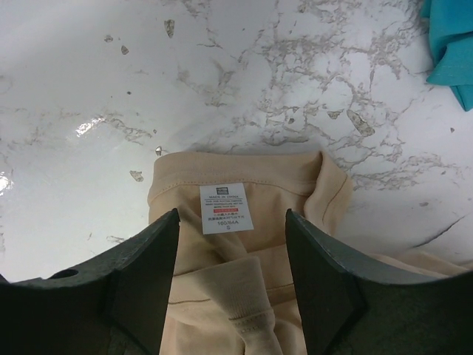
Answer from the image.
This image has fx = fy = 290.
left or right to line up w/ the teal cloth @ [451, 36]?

I'm going with right.

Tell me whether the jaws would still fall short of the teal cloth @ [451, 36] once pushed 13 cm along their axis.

no

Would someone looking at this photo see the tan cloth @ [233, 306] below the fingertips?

Yes.

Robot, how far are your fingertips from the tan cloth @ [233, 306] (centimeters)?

That's about 4.5 cm.

